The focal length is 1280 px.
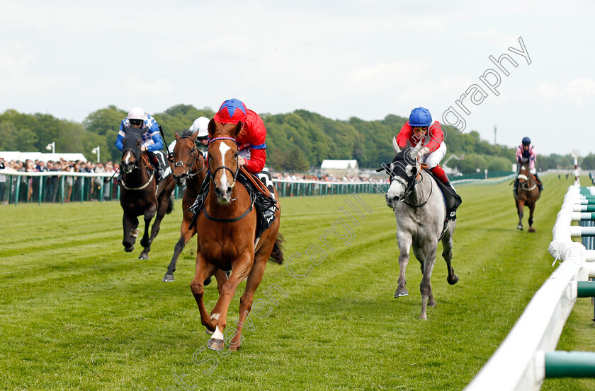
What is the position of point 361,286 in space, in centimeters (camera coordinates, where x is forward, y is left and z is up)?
(1706, -86, -122)

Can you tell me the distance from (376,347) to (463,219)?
32.7 m

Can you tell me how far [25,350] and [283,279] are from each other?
7.93m

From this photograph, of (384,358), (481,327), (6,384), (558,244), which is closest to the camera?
(558,244)

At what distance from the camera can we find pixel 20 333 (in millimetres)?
11016

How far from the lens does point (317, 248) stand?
80.9 feet

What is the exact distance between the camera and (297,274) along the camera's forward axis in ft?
61.2

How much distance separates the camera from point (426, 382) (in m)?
8.84

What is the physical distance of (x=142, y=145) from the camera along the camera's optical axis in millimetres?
17766

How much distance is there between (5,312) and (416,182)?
4.34 meters

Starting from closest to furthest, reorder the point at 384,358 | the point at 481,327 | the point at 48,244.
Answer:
the point at 384,358, the point at 481,327, the point at 48,244

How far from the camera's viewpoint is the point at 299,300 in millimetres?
14820

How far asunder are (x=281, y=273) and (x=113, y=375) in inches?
396

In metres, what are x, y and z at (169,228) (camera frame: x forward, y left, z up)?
(31.08, 3.12, -0.79)

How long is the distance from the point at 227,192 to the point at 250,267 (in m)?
1.13

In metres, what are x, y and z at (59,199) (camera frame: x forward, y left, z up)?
(43.34, 8.08, -0.12)

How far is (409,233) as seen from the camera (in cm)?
1362

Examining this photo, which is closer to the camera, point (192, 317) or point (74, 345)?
point (74, 345)

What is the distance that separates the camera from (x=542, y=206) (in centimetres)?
5984

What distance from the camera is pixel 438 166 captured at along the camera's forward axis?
47.4ft

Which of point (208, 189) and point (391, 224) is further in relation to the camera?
point (391, 224)

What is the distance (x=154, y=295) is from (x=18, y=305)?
2094mm
